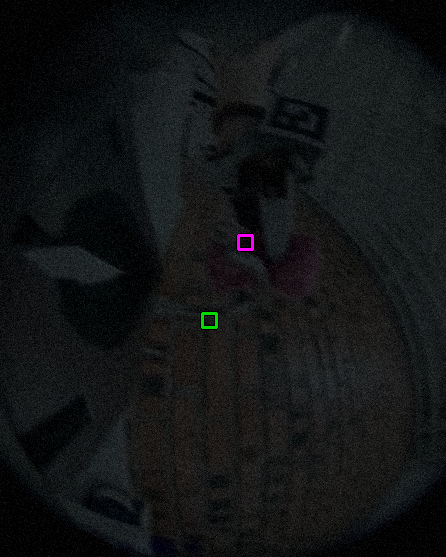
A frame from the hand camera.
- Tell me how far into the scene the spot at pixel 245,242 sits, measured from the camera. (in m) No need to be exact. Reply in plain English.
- Along the camera's viewing axis, the spot at pixel 245,242 is 0.17 metres out.
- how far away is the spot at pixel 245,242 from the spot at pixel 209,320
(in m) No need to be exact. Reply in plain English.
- Between the spot at pixel 209,320 and the spot at pixel 245,242, the distance is 0.20 metres.
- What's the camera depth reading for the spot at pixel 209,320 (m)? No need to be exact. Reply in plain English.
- The camera sees the spot at pixel 209,320 at a depth of 0.29 metres.
